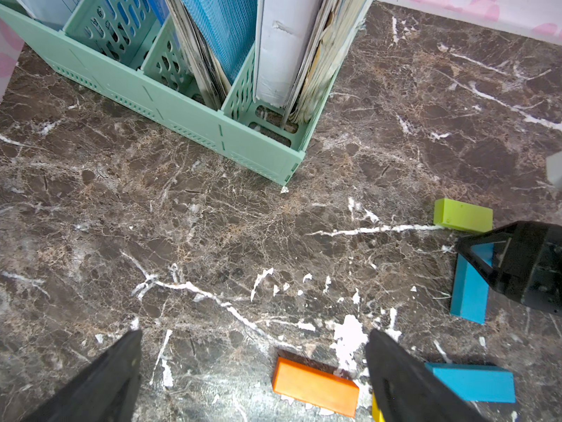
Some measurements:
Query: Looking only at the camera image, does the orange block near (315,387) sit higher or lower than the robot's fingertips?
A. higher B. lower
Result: B.
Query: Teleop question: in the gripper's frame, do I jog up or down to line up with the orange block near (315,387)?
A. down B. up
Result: A.
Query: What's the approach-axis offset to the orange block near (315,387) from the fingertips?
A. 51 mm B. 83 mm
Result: B.
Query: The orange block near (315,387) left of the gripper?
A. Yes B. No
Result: B.
